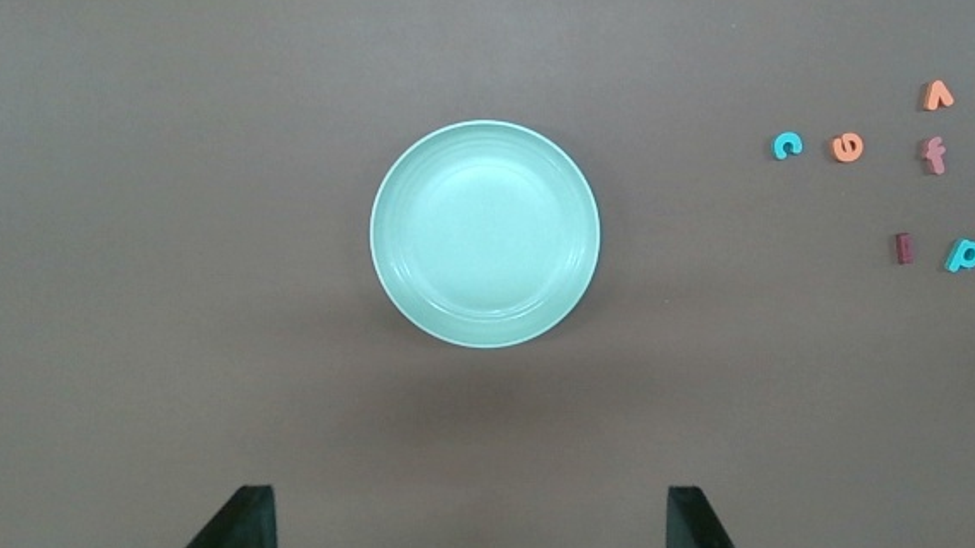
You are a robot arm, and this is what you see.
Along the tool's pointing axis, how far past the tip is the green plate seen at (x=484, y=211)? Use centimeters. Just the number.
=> 42.9
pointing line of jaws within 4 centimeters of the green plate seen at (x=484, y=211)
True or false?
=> false
